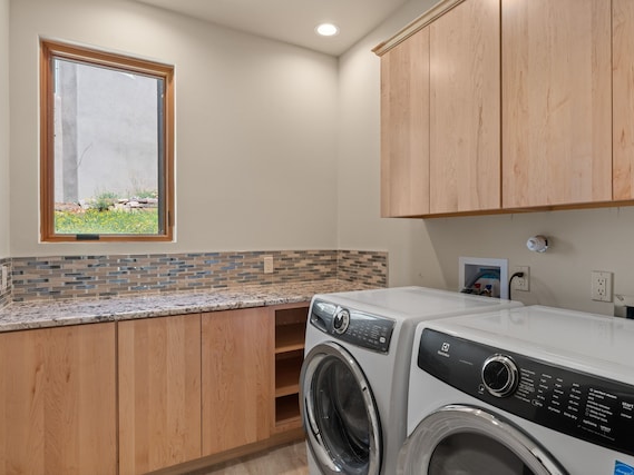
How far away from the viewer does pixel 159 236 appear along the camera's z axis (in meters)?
2.53

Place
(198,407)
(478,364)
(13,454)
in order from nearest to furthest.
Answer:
(478,364) < (13,454) < (198,407)

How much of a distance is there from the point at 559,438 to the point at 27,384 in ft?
6.46

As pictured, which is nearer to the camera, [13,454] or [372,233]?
[13,454]

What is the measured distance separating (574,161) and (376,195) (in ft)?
5.03

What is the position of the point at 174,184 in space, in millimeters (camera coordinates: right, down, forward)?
(-921, -346, 2552)

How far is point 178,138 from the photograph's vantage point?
100 inches

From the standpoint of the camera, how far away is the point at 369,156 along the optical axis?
2.79 metres

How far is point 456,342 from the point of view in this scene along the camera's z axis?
108 centimetres

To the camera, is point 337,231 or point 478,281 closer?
point 478,281

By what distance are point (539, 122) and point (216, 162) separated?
6.50 feet

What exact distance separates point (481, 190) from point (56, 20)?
8.06 feet

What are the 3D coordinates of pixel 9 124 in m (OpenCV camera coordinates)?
(-1.63, -0.60, 2.12)

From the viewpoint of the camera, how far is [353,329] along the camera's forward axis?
148cm

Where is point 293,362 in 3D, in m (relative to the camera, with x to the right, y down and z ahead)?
(-0.16, 0.85, 2.65)

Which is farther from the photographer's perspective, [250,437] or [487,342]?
[250,437]

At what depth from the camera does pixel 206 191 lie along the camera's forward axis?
2.63 meters

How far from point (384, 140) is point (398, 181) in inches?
10.4

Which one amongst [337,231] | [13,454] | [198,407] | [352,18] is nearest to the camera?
[13,454]

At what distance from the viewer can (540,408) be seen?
0.82 m

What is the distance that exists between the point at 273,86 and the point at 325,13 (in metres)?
0.62

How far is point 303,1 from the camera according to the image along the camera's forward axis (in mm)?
2398

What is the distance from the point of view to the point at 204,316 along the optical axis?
2.05 meters
